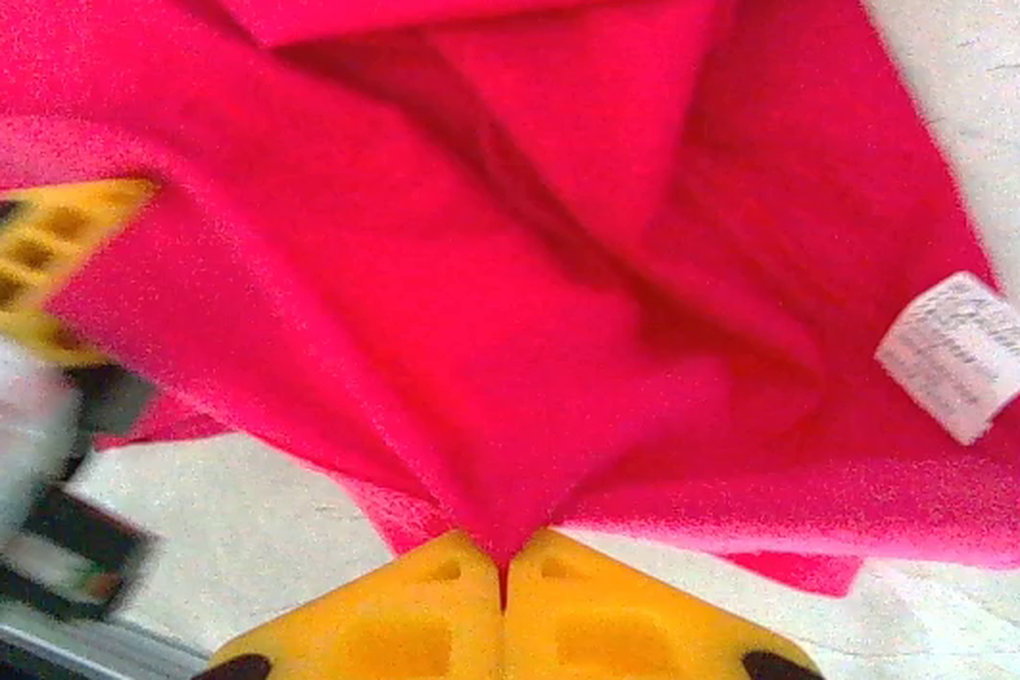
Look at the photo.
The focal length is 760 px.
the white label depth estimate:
171 millimeters
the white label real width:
30 millimeters
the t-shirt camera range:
199 millimeters
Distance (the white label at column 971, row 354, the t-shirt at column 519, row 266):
108 millimeters
